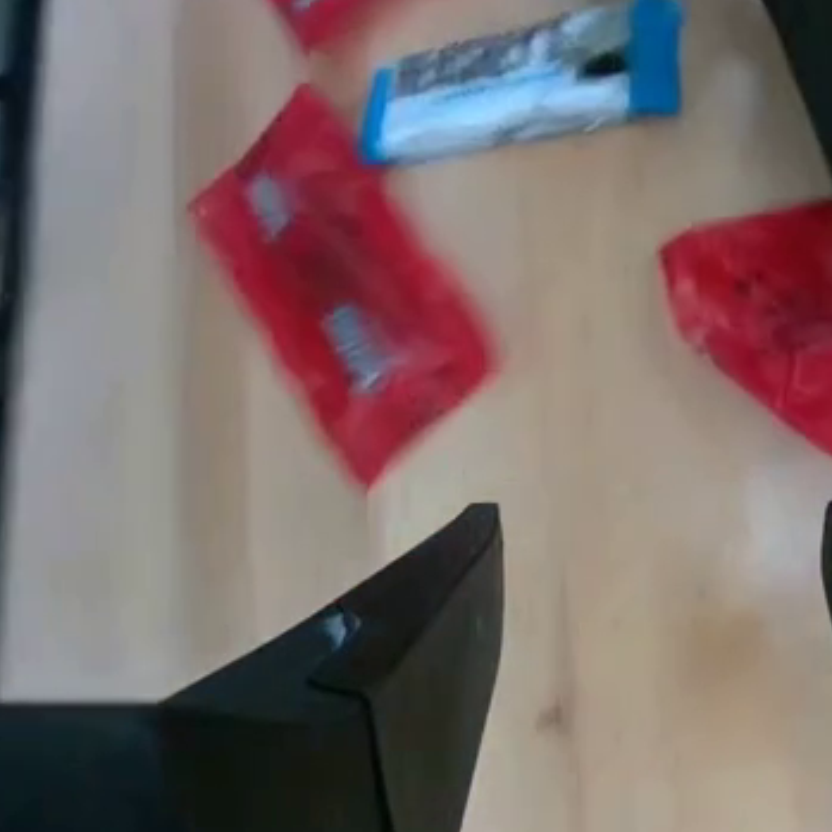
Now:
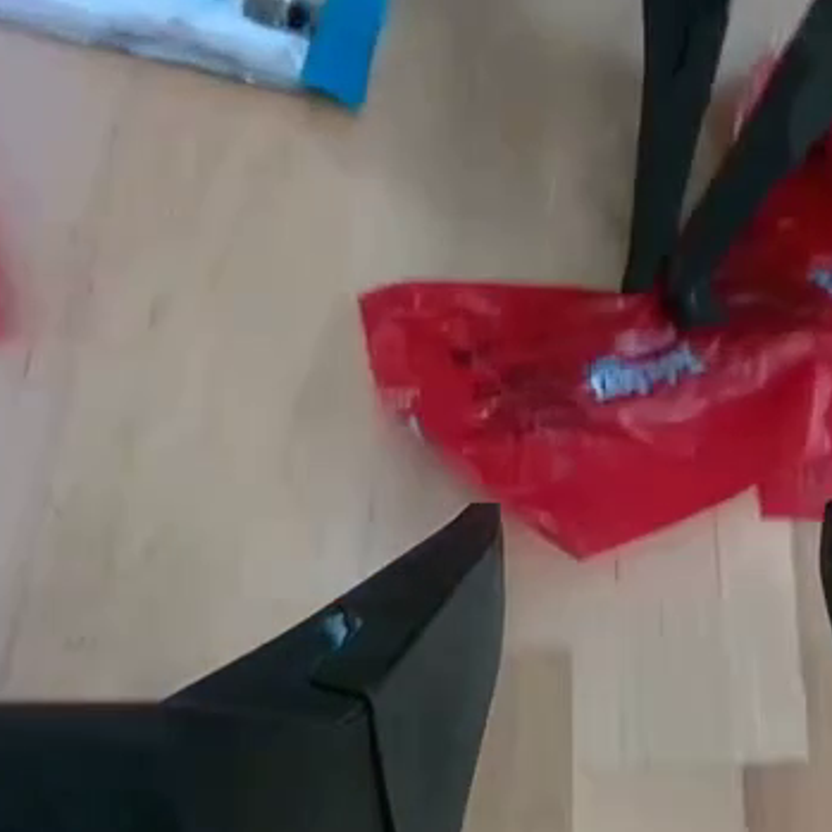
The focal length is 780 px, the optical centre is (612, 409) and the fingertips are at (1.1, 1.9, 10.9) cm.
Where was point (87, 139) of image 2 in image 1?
[507, 215]
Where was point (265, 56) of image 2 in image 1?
[600, 103]
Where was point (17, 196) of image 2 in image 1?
[479, 272]
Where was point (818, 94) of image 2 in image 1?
out of view
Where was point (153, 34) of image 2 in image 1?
[525, 122]
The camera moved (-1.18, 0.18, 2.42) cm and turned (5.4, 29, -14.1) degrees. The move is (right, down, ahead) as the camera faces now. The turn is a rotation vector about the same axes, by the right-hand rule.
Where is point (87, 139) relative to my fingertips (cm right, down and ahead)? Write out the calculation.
Match in image 1: (507, 215)
Lens distortion: too large to triangulate
Depth: about 14.6 cm
Right of the camera: about -10.0 cm
Down from the camera: about -5.1 cm
Offset = (right, down, depth) - fingertips = (-10.0, -5.1, 14.6) - (1.1, 1.9, 10.9) = (-11.1, -7.0, 3.7) cm
Would the fingertips close on that exact spot? no
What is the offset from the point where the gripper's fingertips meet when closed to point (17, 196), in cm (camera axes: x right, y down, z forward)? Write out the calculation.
Match in image 1: (479, 272)
Lens distortion: small, but the shift is too small to rely on once the turn is undone
Depth: about 13.9 cm
Right of the camera: about -10.8 cm
Down from the camera: about -3.8 cm
Offset = (right, down, depth) - fingertips = (-10.8, -3.8, 13.9) - (1.1, 1.9, 10.9) = (-11.9, -5.7, 3.0) cm
Would the fingertips close on that exact spot? no
